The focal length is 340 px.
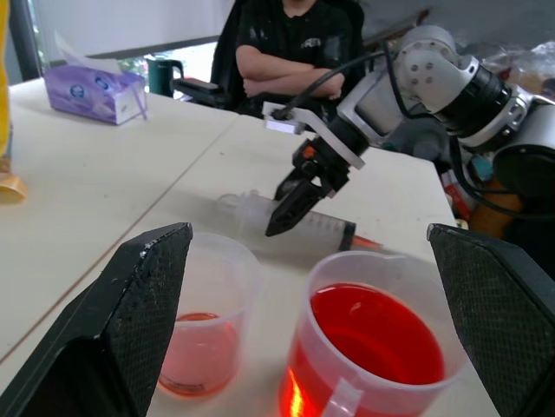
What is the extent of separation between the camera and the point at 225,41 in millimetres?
1141

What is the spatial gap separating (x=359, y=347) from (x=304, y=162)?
7.45 inches

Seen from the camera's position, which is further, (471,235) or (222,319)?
(222,319)

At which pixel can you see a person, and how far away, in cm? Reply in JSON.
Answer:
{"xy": [296, 49], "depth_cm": 105.1}

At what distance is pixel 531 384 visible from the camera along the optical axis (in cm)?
6.1

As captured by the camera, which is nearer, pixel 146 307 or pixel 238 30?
pixel 146 307

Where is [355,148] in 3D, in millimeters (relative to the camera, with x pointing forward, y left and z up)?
(346, -81, 64)

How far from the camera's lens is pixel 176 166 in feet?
1.621

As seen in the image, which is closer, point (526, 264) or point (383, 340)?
point (526, 264)

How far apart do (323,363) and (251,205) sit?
0.241 metres

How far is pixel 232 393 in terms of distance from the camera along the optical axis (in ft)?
0.795

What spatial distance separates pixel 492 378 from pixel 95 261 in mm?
332

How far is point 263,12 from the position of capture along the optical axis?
1.038m

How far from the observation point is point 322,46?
103.5 centimetres

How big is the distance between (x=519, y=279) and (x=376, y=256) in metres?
0.167

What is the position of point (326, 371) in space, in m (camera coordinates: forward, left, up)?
(0.168, -0.025, -0.079)

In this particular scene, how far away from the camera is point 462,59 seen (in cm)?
30.2

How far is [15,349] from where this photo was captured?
24.4cm
